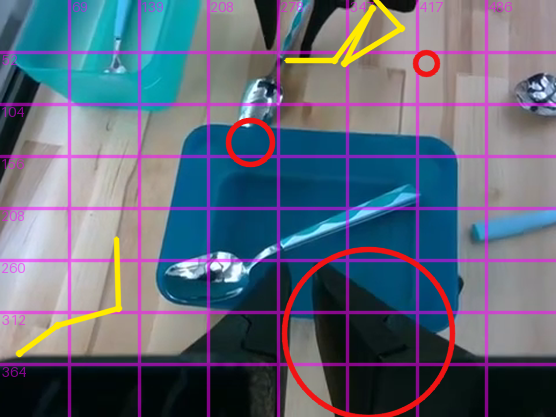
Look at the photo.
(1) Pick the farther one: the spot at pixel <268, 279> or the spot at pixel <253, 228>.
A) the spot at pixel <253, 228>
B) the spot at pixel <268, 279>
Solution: A) the spot at pixel <253, 228>
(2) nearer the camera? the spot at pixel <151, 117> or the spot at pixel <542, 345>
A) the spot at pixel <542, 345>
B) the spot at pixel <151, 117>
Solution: A) the spot at pixel <542, 345>
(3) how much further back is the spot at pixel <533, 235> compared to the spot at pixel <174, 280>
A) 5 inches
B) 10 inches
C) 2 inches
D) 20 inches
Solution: C) 2 inches
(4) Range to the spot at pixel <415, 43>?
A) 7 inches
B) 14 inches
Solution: B) 14 inches
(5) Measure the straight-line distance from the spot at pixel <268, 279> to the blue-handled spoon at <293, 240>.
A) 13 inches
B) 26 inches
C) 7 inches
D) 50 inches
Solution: C) 7 inches
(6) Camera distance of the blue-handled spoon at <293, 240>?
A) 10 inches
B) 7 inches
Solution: A) 10 inches
